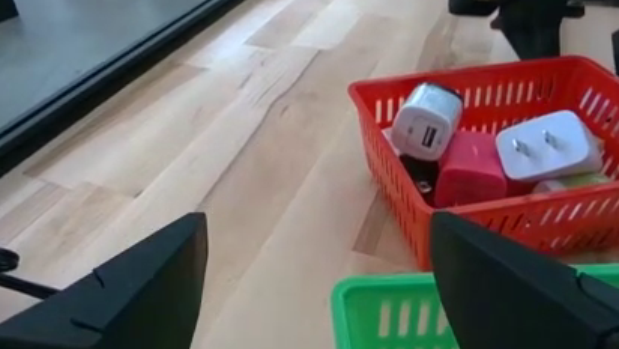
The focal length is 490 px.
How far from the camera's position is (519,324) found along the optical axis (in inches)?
3.06

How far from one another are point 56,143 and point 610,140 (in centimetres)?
35.1

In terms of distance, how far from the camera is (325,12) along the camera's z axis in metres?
0.515

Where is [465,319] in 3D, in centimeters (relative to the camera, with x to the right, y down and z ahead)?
(2.9, 2.7, 9.4)

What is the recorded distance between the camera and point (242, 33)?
475 mm

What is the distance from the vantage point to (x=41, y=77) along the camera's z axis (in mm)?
2053

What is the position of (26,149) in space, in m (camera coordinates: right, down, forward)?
(-0.194, -0.017, 0.320)

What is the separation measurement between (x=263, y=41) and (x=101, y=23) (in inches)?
94.53

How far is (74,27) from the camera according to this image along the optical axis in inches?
97.07

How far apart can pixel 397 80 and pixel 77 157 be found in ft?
0.709

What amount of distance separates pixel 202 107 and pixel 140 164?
7.7 cm

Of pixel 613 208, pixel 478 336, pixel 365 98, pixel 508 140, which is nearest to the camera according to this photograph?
pixel 478 336

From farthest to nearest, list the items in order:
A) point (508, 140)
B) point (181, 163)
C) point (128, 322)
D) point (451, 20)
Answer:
point (451, 20) → point (181, 163) → point (508, 140) → point (128, 322)

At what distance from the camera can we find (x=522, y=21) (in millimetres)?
349

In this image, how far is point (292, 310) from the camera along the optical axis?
23.5 cm

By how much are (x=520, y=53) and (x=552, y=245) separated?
0.172 m

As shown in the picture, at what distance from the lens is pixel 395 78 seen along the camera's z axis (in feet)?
0.921

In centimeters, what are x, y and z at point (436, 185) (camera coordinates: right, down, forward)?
(6.4, 0.5, 25.4)

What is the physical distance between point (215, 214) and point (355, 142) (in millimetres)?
110

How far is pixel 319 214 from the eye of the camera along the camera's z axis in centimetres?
28.4

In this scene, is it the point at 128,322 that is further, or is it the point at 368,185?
the point at 368,185

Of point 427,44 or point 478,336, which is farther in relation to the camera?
point 427,44

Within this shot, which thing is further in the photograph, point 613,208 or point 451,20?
point 451,20
